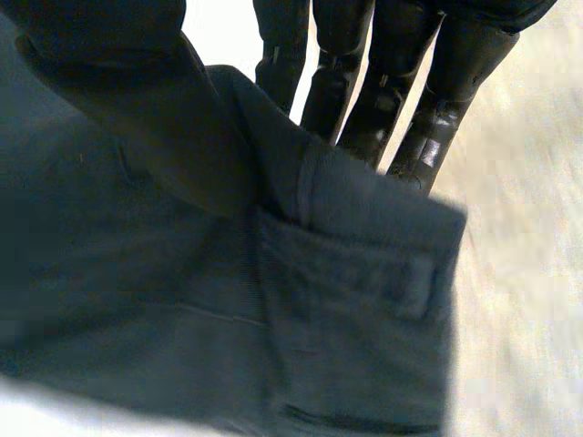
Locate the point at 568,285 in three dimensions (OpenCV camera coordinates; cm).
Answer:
(41.0, 10.2, 51.9)

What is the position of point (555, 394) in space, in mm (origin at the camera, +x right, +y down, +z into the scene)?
(380, 255, 506)

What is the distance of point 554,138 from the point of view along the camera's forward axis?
56.0 centimetres

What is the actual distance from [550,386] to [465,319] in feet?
0.450

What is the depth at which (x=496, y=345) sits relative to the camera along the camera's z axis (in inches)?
21.82

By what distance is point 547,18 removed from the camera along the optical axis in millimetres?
594

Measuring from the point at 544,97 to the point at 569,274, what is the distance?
284mm

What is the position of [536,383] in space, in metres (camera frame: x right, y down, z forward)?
(0.362, 0.247, 0.520)

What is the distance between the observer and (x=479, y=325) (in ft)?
1.877

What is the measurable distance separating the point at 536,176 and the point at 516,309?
213 millimetres

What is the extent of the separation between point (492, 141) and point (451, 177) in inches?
3.43

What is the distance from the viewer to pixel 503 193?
23.10 inches

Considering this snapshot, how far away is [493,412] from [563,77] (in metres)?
0.537

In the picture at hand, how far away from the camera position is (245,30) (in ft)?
1.729

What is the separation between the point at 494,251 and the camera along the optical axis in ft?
1.899

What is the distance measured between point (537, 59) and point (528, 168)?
7.41 inches

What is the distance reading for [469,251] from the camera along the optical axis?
0.600 m

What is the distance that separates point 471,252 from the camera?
0.597 m
